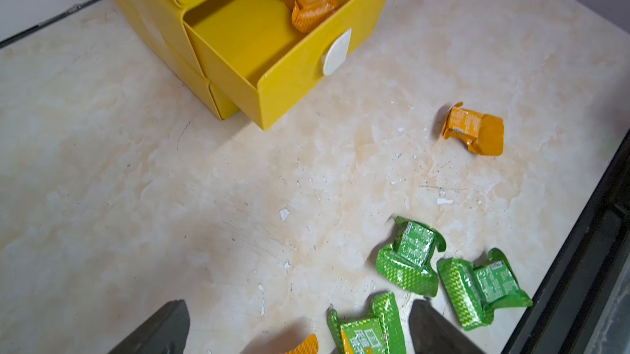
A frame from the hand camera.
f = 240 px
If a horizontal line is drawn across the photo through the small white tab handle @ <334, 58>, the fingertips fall below it.
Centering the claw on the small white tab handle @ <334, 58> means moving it 4 centimeters to the right and 8 centimeters up.
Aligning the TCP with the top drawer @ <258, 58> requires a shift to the left.
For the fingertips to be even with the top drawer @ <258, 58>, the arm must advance 22 centimeters.
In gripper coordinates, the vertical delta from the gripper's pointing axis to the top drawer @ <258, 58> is 8 centimeters up.
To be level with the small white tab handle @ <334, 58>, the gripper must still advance 19 centimeters.
